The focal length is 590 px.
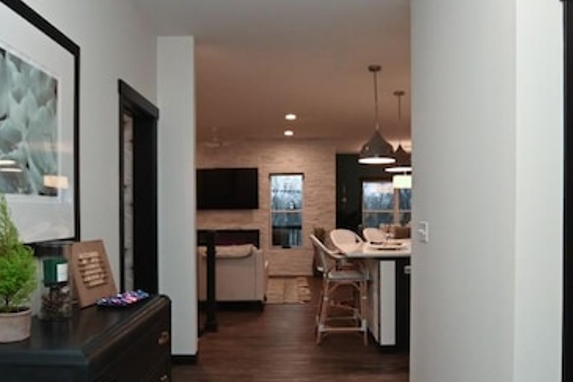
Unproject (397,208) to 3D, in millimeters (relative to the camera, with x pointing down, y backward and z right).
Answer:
(377, -12459, 2398)

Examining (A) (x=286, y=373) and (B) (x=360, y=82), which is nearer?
(A) (x=286, y=373)

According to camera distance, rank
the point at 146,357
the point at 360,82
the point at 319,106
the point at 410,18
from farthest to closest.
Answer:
the point at 319,106, the point at 360,82, the point at 410,18, the point at 146,357

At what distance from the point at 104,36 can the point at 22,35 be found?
47.5 inches

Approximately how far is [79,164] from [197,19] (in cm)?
187

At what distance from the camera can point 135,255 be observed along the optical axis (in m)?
4.73

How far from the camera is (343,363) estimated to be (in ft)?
16.2

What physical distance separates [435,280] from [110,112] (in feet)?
7.09

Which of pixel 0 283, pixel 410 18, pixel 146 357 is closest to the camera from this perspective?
pixel 0 283

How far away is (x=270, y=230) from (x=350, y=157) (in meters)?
2.31

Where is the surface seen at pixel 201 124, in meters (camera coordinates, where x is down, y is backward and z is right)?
(-1.02, -9.55, -1.32)

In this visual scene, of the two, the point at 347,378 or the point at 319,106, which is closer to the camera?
the point at 347,378

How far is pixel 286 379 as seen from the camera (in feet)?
14.6

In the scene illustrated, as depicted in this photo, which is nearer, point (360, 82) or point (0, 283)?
point (0, 283)

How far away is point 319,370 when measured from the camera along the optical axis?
474 centimetres

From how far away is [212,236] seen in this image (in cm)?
682

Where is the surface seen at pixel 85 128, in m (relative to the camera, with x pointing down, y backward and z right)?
(-0.32, -3.21, -1.04)

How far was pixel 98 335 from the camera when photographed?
6.54ft

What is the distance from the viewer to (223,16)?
4.45 metres

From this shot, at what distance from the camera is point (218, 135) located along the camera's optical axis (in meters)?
10.9

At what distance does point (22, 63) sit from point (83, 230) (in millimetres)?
1014

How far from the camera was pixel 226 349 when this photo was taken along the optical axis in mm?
5484

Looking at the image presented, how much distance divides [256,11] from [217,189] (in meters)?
7.62
